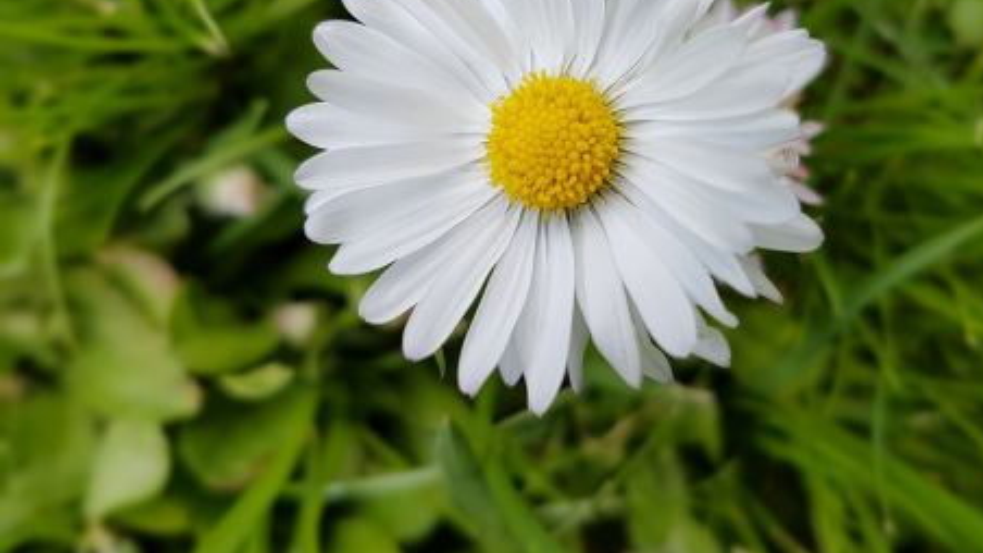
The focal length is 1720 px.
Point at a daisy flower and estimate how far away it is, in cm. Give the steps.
Location: (557, 144)
Opposite edges: (292, 131), (801, 144)
Apparent size = √((801 - 292)² + (144 - 131)²) = 509 px
Physical size ≈ 2.5 cm
Depth = focal length × physical size / apparent size = 1720 × 2.5 / 509 = 8.4 cm
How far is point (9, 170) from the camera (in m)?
0.121
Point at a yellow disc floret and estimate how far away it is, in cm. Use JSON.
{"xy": [553, 142], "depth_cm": 8.7}
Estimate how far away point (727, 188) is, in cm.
8.0
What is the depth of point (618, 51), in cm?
8.6
